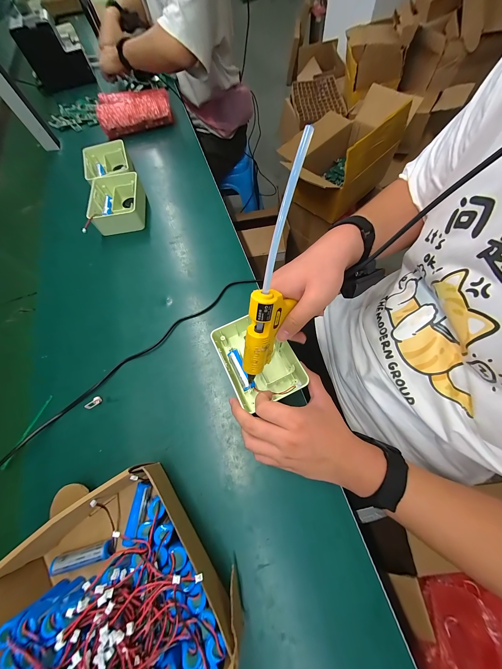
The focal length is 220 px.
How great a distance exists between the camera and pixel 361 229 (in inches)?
11.04

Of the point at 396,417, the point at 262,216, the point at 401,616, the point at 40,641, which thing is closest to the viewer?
the point at 40,641

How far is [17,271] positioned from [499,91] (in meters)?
1.28

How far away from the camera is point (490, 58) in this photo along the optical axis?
0.95 metres

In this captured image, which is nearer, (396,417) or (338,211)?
(396,417)

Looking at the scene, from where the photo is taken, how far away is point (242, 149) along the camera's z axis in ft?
3.27

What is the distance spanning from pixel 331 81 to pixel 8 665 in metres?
2.46

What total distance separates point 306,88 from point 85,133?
1520 millimetres

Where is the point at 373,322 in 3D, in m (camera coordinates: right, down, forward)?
(0.202, -0.020, 0.364)

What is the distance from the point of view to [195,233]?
507 millimetres

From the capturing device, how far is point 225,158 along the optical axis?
3.187ft

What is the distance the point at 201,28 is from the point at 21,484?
1.09m

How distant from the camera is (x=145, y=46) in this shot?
583mm

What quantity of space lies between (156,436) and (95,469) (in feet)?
0.31

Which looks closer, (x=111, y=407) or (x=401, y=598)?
(x=111, y=407)

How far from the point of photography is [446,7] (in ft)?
3.37

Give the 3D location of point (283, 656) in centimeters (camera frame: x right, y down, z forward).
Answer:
(3.6, 35.9, 24.6)

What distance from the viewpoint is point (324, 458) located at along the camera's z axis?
0.27 meters

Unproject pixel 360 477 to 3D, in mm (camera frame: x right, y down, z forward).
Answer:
(133, 175, 269)

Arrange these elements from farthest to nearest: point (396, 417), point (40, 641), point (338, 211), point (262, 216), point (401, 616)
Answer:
point (262, 216) → point (338, 211) → point (401, 616) → point (396, 417) → point (40, 641)

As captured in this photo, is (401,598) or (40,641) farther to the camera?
(401,598)

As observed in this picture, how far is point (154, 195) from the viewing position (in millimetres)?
572

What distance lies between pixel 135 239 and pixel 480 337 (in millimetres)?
621
